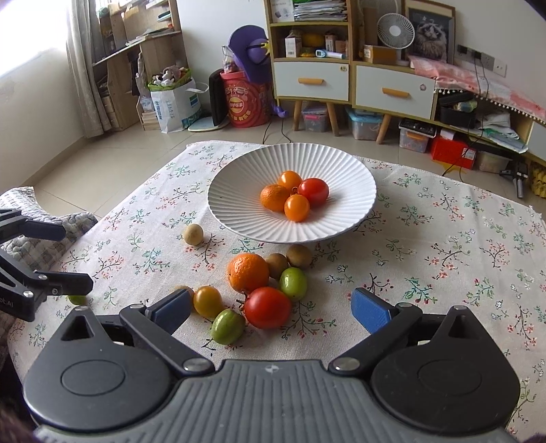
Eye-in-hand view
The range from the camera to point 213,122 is 1354 millimeters.
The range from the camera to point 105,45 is 1474 millimeters.
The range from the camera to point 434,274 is 239 millimeters.
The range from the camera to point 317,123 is 1204 millimeters.
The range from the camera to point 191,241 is 298 millimeters.
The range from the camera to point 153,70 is 1315 millimeters.
